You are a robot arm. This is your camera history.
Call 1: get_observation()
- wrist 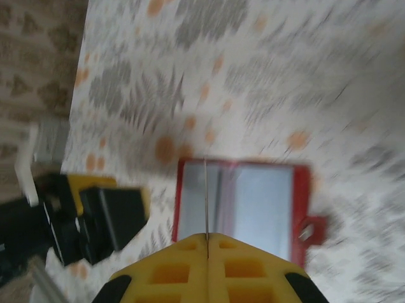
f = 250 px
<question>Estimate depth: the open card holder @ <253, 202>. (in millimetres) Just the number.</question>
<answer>244</answer>
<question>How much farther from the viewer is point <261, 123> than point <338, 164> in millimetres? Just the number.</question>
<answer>49</answer>
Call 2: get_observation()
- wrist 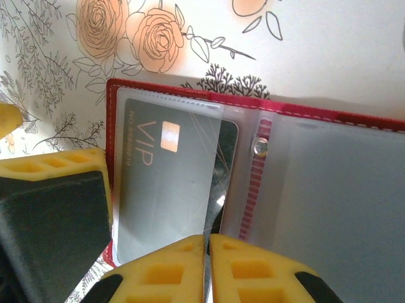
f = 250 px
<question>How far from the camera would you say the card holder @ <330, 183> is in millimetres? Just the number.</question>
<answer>79</answer>
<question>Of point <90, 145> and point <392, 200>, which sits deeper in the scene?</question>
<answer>point <90, 145></answer>
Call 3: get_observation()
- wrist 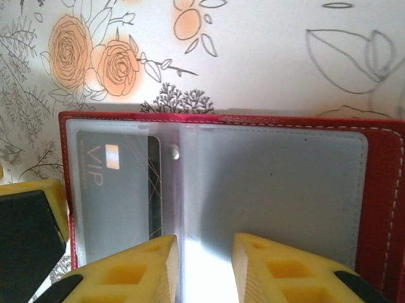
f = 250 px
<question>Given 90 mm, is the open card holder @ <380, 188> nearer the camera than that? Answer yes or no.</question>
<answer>Yes</answer>
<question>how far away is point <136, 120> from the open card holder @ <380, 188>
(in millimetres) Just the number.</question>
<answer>94</answer>
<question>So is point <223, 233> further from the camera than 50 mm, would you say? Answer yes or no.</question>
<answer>Yes</answer>
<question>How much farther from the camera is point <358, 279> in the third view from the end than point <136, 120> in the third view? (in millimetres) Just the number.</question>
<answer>70</answer>
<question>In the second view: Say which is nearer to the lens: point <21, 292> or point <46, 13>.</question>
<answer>point <21, 292></answer>
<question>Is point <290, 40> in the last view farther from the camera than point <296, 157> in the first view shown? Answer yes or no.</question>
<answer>No</answer>
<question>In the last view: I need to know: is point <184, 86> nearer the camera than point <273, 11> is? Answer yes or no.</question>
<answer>No</answer>
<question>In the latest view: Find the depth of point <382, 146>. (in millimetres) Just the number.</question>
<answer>67</answer>
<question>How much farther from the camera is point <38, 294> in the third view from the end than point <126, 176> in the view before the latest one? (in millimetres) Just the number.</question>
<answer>459</answer>
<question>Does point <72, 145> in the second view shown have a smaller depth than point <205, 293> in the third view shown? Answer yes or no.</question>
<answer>No</answer>
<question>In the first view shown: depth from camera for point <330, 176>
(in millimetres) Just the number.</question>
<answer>201</answer>
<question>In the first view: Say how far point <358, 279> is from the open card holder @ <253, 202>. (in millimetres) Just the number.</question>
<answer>101</answer>
